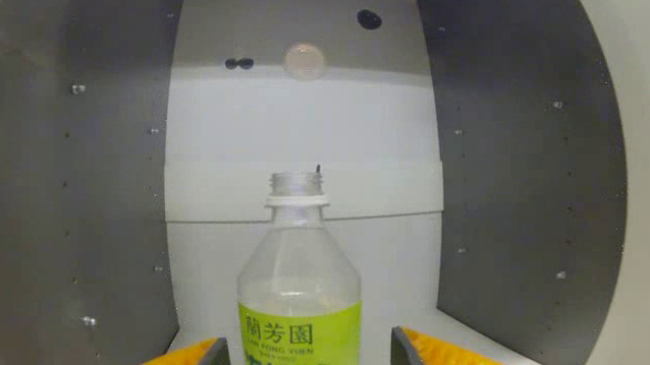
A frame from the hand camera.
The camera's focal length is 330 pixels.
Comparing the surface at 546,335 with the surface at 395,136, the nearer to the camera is the surface at 546,335.
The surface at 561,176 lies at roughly 9.3 inches from the camera.
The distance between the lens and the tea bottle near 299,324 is 5.2 inches.
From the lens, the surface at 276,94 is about 16.0 inches away.
